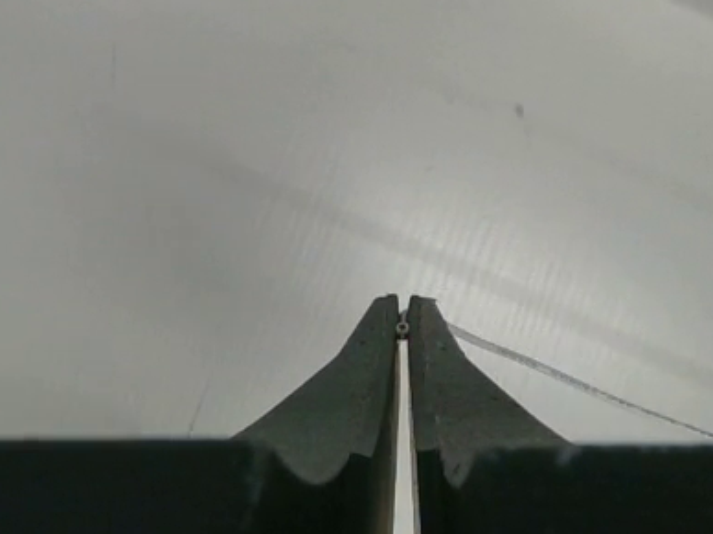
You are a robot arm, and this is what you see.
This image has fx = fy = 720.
Could you tell me how far apart the spot at pixel (x=366, y=419) and the spot at pixel (x=8, y=375) really are?
Options: 30 cm | 15 cm
Answer:
30 cm
Can you tell how far the spot at pixel (x=260, y=259) is from the camera?
Options: 24 cm | 47 cm | 33 cm
Answer:
33 cm
Estimate how far the spot at pixel (x=592, y=63) lies from the spot at pixel (x=260, y=259) in the physical scene.
Options: 10 cm | 18 cm | 3 cm | 6 cm
Answer:
18 cm
Estimate the extra distance from the camera to the spot at pixel (x=28, y=257) compared with the spot at pixel (x=366, y=419).
Options: 24 cm | 38 cm
Answer:
24 cm
